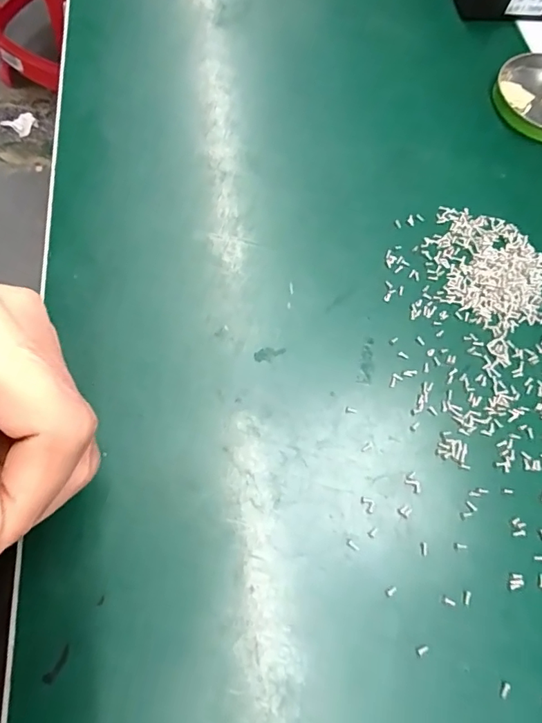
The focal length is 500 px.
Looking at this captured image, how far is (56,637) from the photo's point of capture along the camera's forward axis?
18.0 cm

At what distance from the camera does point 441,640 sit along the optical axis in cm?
19.3

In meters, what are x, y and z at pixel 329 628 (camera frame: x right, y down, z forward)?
(0.020, 0.093, 0.191)

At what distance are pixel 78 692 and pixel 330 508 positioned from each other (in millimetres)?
106

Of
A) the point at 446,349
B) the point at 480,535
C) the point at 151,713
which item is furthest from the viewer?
the point at 446,349

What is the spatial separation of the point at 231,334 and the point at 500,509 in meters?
0.131

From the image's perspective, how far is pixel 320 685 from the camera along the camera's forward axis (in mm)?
184

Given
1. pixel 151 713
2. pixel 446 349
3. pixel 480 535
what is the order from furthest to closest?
1. pixel 446 349
2. pixel 480 535
3. pixel 151 713

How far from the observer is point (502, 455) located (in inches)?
8.58

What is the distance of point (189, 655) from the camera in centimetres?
18.5

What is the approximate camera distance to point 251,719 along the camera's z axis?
18.0 cm

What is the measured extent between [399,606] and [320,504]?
4.4 centimetres

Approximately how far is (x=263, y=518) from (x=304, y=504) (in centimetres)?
1.7

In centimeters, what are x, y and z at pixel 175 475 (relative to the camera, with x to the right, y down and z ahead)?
(-3.9, 4.4, 20.3)

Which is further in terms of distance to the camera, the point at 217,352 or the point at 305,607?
the point at 217,352

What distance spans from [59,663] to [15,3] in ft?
4.252

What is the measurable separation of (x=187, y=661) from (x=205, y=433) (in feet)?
0.255

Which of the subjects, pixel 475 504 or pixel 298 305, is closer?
pixel 475 504

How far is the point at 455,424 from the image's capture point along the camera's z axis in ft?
0.723

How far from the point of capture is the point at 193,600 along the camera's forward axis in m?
0.190

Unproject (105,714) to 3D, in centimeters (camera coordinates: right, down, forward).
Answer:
(-5.5, 11.5, 17.5)

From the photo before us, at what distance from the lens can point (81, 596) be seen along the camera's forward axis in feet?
0.606

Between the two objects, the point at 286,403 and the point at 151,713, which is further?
the point at 286,403
